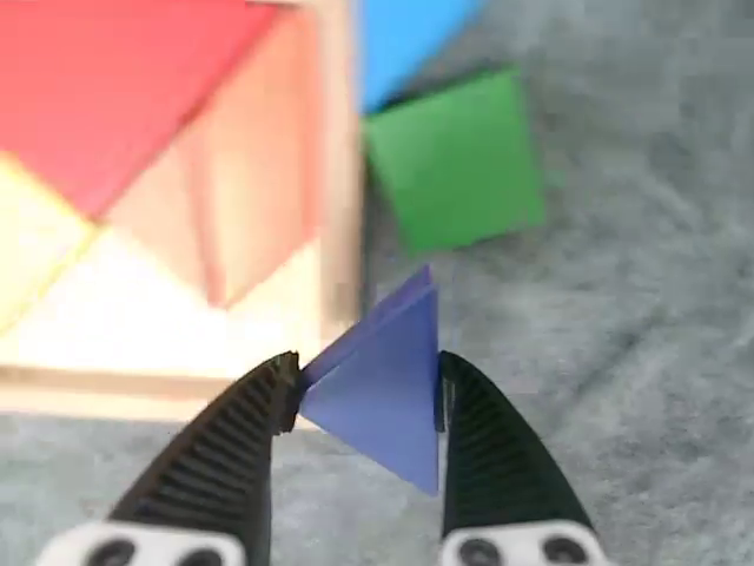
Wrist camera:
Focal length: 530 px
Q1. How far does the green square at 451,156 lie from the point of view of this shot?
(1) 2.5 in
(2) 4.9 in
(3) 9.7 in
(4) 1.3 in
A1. 2

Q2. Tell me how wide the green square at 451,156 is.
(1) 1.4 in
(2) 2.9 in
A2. 1

